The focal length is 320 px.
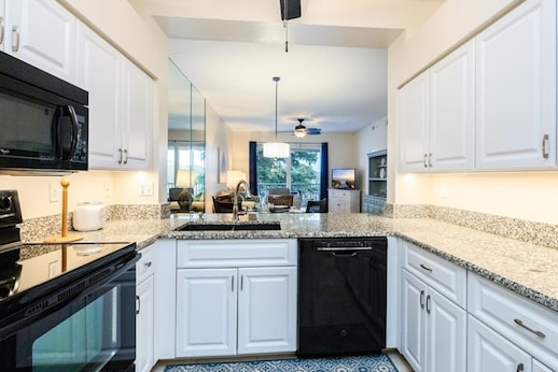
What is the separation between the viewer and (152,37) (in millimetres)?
2408

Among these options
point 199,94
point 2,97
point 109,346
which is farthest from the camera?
point 199,94

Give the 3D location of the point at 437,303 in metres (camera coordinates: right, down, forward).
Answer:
(0.81, 0.60, 1.58)

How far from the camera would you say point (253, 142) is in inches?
345

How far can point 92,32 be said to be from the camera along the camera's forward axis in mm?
1747

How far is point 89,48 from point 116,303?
130cm

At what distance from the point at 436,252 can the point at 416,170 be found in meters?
0.94

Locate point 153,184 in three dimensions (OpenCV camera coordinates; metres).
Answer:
(-0.97, -0.02, 2.56)

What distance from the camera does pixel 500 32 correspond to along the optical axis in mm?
1474

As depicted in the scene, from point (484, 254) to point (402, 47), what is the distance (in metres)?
1.80

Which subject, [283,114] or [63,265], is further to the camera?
[283,114]

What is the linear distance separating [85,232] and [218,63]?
2517mm

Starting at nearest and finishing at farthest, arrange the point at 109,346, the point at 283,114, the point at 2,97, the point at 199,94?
the point at 2,97 → the point at 109,346 → the point at 199,94 → the point at 283,114

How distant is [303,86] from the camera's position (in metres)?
4.53

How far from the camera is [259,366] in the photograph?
6.82 ft

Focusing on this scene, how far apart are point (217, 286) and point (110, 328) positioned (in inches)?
29.7

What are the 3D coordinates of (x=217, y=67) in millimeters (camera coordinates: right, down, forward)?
(-741, -1451, 3885)

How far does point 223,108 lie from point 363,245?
459 centimetres

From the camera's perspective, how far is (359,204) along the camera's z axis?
794 centimetres

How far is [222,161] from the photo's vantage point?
7212 millimetres

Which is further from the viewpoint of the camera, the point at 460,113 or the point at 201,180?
the point at 201,180

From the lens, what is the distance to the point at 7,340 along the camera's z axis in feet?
2.84

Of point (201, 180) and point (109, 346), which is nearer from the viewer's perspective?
point (109, 346)
